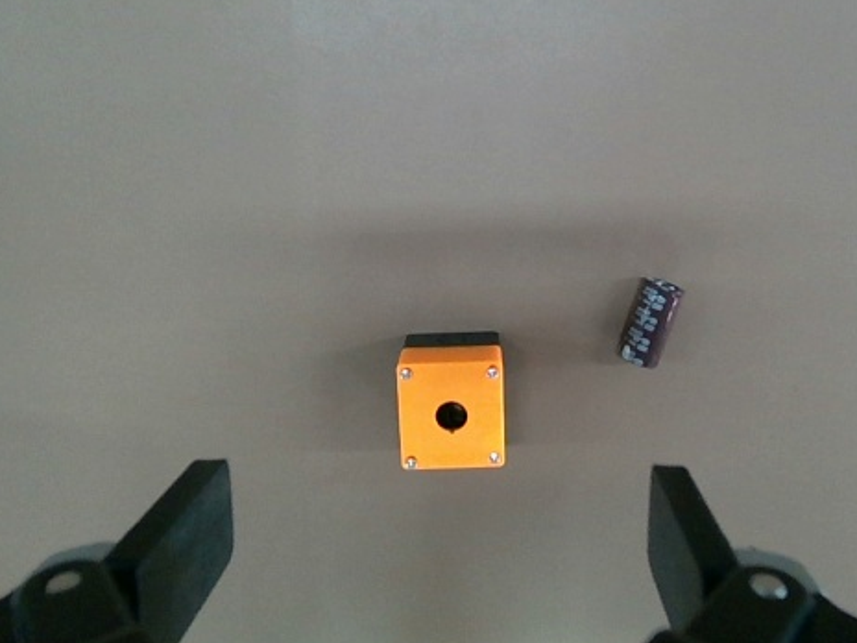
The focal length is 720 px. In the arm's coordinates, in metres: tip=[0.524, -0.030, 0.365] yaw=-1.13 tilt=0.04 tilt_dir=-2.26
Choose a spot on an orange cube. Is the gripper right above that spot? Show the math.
Orange cube: pixel (449, 405)
Going straight down, the gripper lands at: (466, 229)
Offset right in the image ~ -0.013 m
Offset up in the image ~ -0.119 m
Image right, in the arm's axes = (cos(yaw), sin(yaw)) = (cos(-1.13), sin(-1.13)) = (0.427, -0.904)
Image up, in the arm's axes = (-sin(yaw), cos(yaw)) = (0.904, 0.427)
Move = offset right * image right + offset up * image up = -0.013 * (0.427, -0.904) + (-0.119) * (0.904, 0.427) = (-0.113, -0.039) m
Goal = tip + move = (0.524, -0.030) + (-0.113, -0.039) = (0.411, -0.069) m
Length of the move = sqrt((-0.113)**2 + (-0.039)**2) = 0.120 m
Lined up (within 0.02 m)? 0.120 >= 0.02, so no
